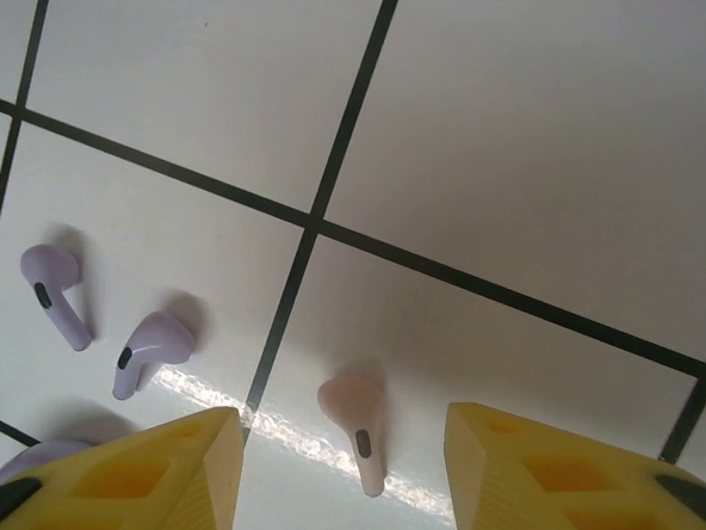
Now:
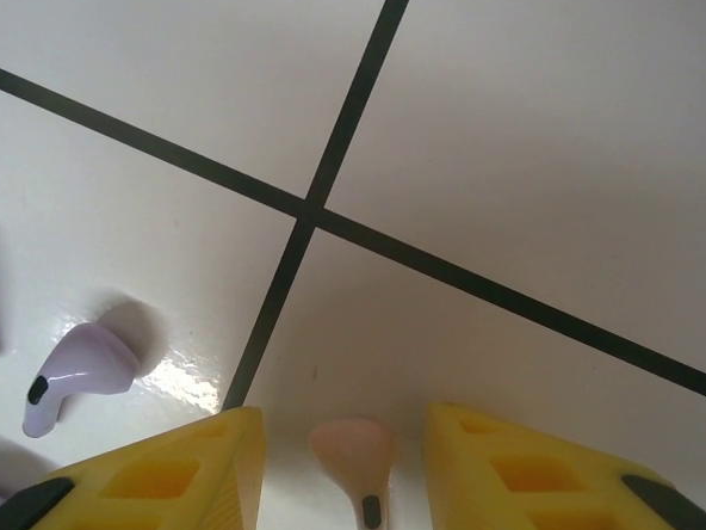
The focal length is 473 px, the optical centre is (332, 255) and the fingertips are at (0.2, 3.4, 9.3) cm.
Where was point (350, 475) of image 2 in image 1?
[347, 416]
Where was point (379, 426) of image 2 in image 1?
[370, 381]
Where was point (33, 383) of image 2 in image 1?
[122, 353]
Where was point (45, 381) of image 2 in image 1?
[130, 351]
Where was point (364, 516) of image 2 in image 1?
[358, 446]
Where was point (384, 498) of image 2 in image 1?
[373, 433]
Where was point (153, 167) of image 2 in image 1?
[199, 196]
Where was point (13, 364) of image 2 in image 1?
[105, 346]
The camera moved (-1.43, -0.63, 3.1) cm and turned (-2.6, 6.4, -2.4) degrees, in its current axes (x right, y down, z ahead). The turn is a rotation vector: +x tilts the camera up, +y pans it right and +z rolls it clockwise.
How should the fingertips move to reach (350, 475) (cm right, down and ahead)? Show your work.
Match in image 1: (347, 416)
Lens distortion: small
Without the rotation = (347, 416) rotated by (2.6, -6.4, 2.4) degrees = (288, 392)
Disparity in y = 392 - 475 = -83 px
Pixels from centre = 392 - 255 = 137 px
Depth = (focal length * move down - pixels from centre * move ahead) / disparity = (473 * (-0.63) - 137 * 3.1) / (-83) = (-297.99 - 424.7) / (-83) = -722.69 / (-83) = 8.7 cm
Right of the camera = (x - centre x) * depth / focal length = (350 - 332) * 8.7 / 473 = 0.3 cm
Down from the camera = (y - centre y) * depth / focal length = (475 - 255) * 8.7 / 473 = 4.0 cm
Offset = (right, down, depth) - fingertips = (0.3, 4.0, 8.7) - (0.2, 3.4, 9.3) = (0.1, 0.6, -0.6) cm
Between the fingers? yes
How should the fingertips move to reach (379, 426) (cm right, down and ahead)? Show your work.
Match in image 1: (370, 381)
Lens distortion: small
Without the rotation = (370, 381) rotated by (2.6, -6.4, 2.4) degrees = (312, 358)
Disparity in y = 358 - 426 = -68 px
Pixels from centre = 358 - 255 = 103 px
Depth = (focal length * move down - pixels from centre * move ahead) / disparity = (473 * (-0.63) - 103 * 3.1) / (-68) = (-297.99 - 319.3) / (-68) = -617.29 / (-68) = 9.1 cm
Right of the camera = (x - centre x) * depth / focal length = (379 - 332) * 9.1 / 473 = 0.9 cm
Down from the camera = (y - centre y) * depth / focal length = (426 - 255) * 9.1 / 473 = 3.3 cm
Offset = (right, down, depth) - fingertips = (0.9, 3.3, 9.1) - (0.2, 3.4, 9.3) = (0.7, -0.1, -0.2) cm
Between the fingers? yes
